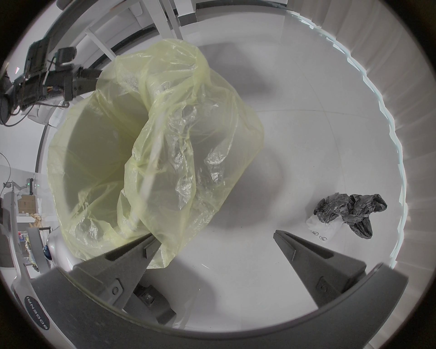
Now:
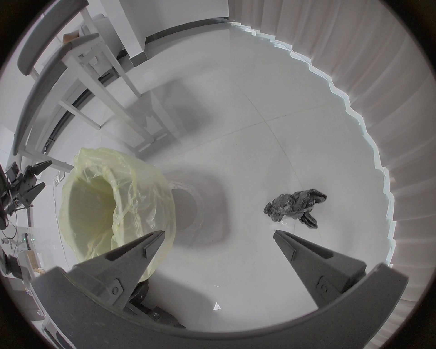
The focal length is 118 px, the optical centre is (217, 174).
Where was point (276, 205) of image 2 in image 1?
[332, 204]
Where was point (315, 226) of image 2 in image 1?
[370, 236]
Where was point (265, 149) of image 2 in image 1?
[321, 140]
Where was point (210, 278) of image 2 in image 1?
[223, 269]
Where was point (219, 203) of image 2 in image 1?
[262, 184]
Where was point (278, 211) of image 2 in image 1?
[332, 210]
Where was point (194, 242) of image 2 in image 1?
[218, 224]
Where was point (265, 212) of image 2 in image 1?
[315, 208]
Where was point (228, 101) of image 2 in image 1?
[289, 78]
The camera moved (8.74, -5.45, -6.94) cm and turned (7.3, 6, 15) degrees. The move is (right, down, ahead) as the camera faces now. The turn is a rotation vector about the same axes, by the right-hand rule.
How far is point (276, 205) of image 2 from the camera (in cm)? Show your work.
Match in image 1: (332, 204)
Lens distortion: too large to triangulate
Depth by eye ≈ 27.6 cm
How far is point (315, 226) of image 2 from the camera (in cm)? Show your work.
Match in image 1: (370, 236)
Lens distortion: too large to triangulate
Depth by eye ≈ 18.3 cm
